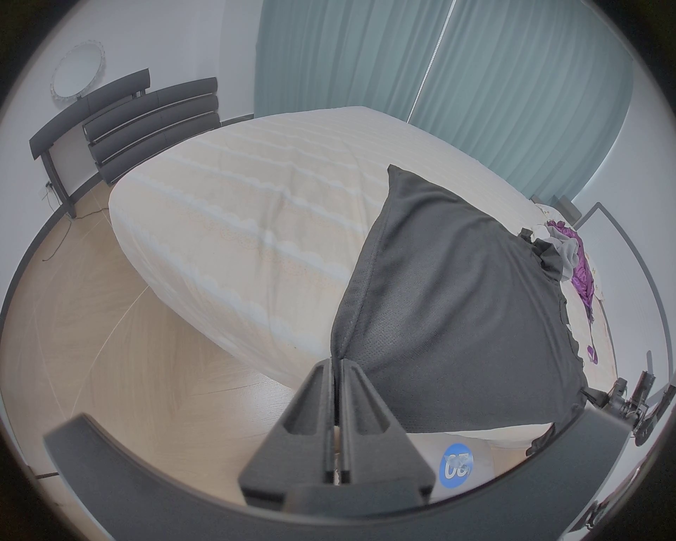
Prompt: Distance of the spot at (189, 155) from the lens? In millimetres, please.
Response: Around 258mm

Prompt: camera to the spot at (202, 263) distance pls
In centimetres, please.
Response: Around 16.4cm

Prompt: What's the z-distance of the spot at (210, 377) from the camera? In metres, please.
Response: Around 0.416m

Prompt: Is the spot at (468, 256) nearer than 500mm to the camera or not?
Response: Yes

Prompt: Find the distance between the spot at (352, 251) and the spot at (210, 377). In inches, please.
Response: Around 21.7in

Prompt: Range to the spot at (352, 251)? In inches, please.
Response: Around 8.2in

